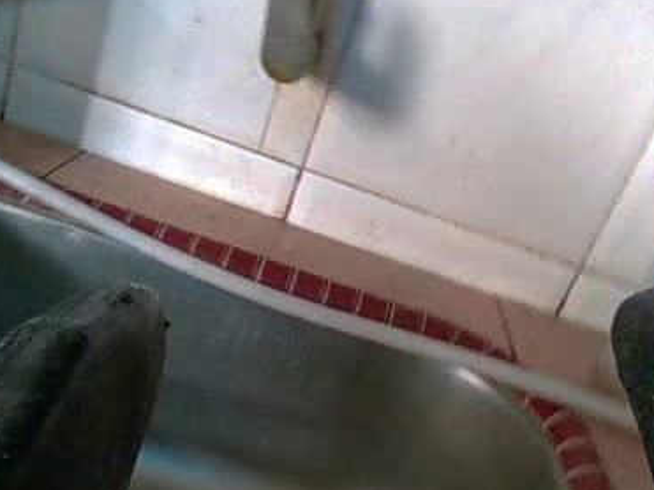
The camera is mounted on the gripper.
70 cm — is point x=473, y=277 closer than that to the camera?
Yes.

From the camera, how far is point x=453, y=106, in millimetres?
Approx. 426 mm.

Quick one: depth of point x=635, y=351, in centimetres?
Approx. 9.6 cm.

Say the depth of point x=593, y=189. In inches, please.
Approx. 17.3 in.

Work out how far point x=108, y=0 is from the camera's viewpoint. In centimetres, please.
Approx. 41.5 cm.

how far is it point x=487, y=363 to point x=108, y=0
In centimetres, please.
Approx. 29.8 cm.

